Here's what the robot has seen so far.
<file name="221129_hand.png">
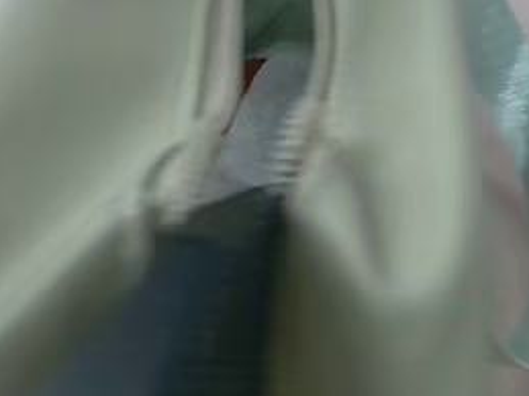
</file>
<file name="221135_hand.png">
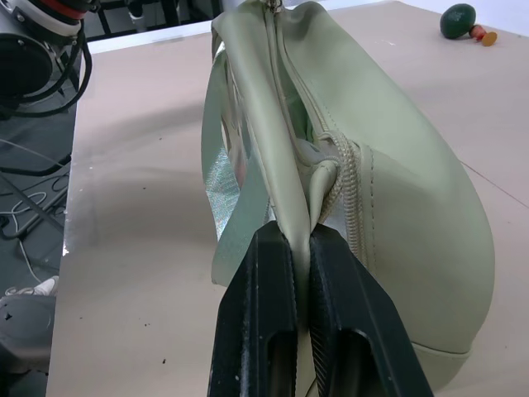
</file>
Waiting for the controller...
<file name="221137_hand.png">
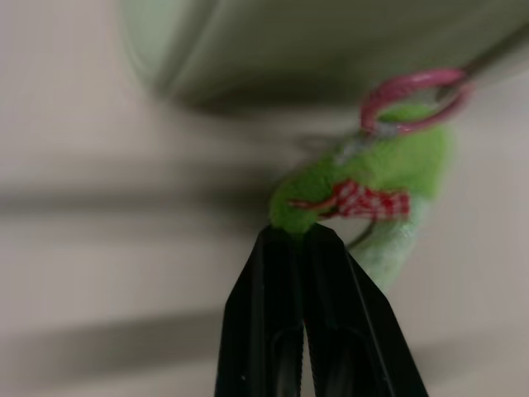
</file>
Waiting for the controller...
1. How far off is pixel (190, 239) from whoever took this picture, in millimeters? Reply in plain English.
Its depth is about 96 mm.
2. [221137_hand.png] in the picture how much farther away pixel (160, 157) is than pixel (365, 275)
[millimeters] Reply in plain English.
Pixel (160, 157) sits 23 mm further back.
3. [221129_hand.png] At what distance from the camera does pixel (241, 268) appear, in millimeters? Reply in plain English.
Around 76 mm.
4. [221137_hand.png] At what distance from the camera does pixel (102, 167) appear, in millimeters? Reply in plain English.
Estimated at 92 mm.
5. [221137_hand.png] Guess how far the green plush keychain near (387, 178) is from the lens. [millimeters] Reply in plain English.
The green plush keychain near (387, 178) sits about 88 mm away.
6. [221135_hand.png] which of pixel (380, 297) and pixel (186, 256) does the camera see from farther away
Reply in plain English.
Probably pixel (186, 256).
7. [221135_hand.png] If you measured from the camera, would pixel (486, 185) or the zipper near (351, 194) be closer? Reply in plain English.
Pretty sure it's the zipper near (351, 194).
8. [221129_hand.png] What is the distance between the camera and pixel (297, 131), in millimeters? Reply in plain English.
I'd estimate 104 mm.
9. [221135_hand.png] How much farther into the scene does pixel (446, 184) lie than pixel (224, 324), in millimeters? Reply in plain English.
About 37 mm.
